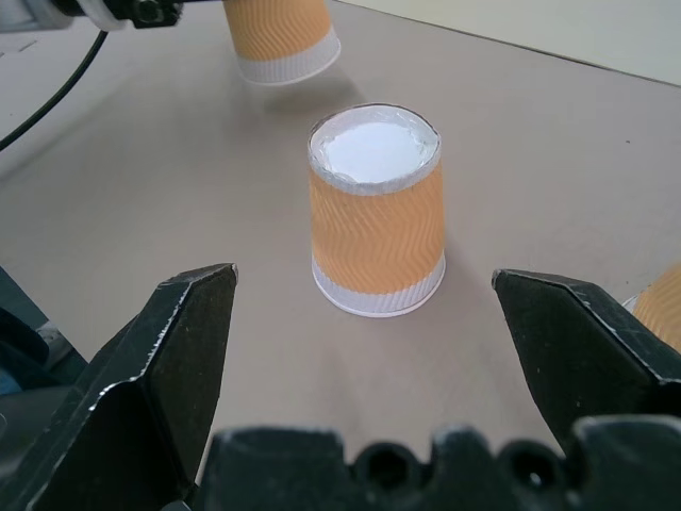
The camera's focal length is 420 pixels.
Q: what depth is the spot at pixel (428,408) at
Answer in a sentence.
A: Judging by eye, the spot at pixel (428,408) is 18.8 centimetres from the camera.
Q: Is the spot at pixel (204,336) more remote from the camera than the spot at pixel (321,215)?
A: no
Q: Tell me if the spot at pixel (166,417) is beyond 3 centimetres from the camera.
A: yes
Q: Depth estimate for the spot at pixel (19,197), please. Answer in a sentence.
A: The spot at pixel (19,197) appears at a camera distance of 30.8 centimetres.
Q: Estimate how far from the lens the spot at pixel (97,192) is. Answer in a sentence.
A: The spot at pixel (97,192) sits 30.3 centimetres from the camera.
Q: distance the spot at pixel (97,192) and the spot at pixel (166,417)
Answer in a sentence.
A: The real-world distance between the spot at pixel (97,192) and the spot at pixel (166,417) is approximately 29.2 centimetres.
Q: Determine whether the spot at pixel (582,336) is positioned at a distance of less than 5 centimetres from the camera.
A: no
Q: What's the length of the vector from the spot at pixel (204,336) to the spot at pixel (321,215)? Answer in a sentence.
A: The 3D distance between the spot at pixel (204,336) and the spot at pixel (321,215) comes to 11.9 centimetres.
